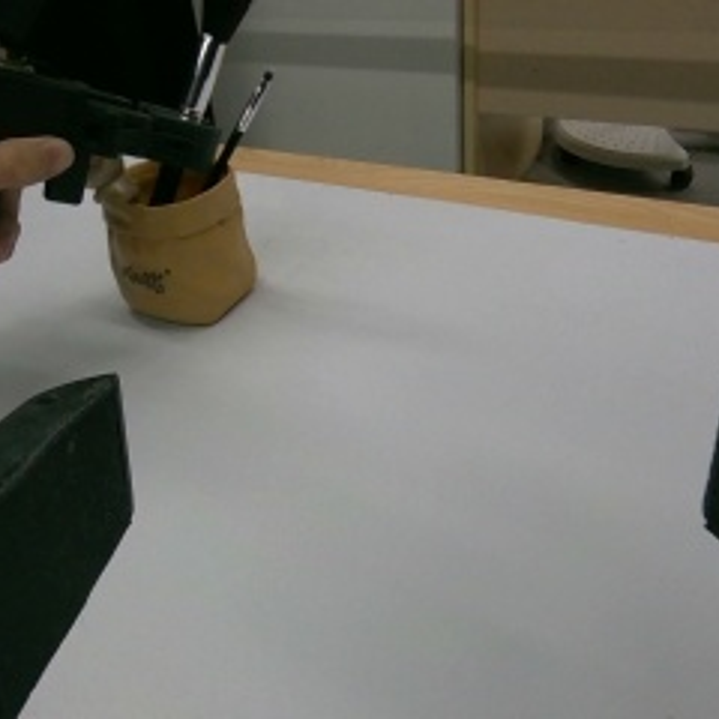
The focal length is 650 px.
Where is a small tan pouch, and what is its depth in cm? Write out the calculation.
Location: (181, 256)
Edges: (112, 256), (244, 228)
Size in the image = sqrt((244 - 112)^2 + (256 - 228)^2) = 135 px
True size ≈ 7.6 cm
Distance from the camera = focal length * true size / size in the image = 650 * 7.6 / 135 = 36.6 cm
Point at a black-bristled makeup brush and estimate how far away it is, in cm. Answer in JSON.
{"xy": [217, 34], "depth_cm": 33.9}
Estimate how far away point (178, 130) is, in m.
0.322
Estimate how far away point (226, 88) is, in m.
1.687
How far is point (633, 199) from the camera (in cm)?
50.0
